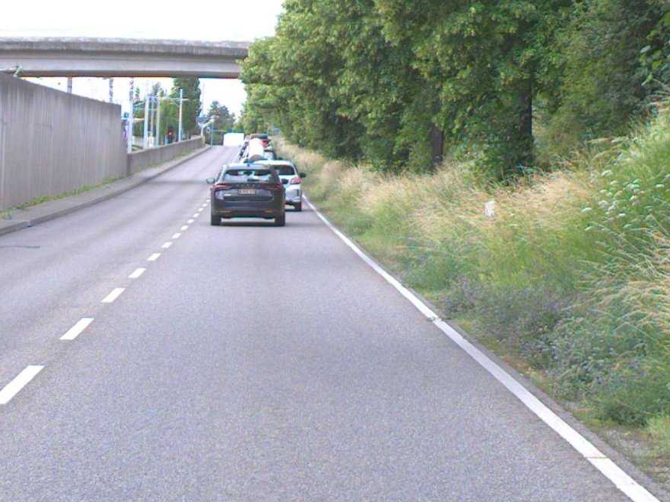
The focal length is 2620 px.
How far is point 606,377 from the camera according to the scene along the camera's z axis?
17197 millimetres

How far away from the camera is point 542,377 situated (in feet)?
63.3

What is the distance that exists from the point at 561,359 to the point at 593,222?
7.31m

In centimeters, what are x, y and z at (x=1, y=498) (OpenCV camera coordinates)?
(-154, 114, 1212)

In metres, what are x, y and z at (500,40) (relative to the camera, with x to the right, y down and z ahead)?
(2.49, -3.14, 39.34)

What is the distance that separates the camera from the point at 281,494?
39.8 ft

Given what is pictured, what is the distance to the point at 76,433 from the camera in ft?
48.6

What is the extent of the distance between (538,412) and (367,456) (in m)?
2.84

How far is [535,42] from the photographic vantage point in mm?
40286

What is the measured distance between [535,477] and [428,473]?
1.76 feet

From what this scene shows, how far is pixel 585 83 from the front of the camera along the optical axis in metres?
39.0

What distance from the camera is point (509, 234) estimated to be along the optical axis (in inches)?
1190

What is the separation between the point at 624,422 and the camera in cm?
1564

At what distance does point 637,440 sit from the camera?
15.1m

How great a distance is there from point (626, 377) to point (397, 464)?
360 centimetres

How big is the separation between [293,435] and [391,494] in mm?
2638

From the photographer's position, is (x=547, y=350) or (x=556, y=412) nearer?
(x=556, y=412)

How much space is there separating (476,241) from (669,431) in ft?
55.9

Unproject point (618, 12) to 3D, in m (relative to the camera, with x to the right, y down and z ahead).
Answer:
(3.77, -3.15, 34.84)
